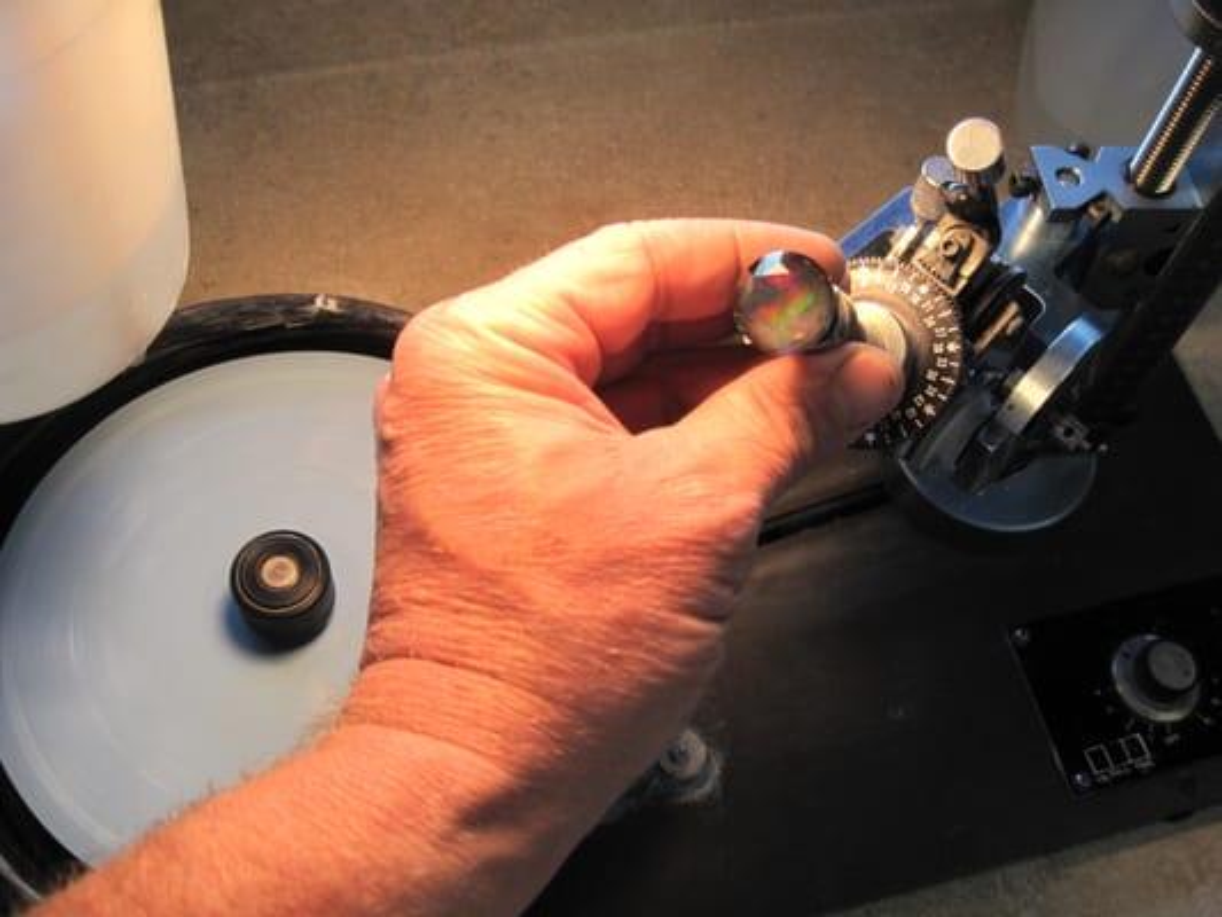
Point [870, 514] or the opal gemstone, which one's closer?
opal gemstone
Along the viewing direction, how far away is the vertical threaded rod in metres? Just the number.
0.649
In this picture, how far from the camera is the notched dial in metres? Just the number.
0.662
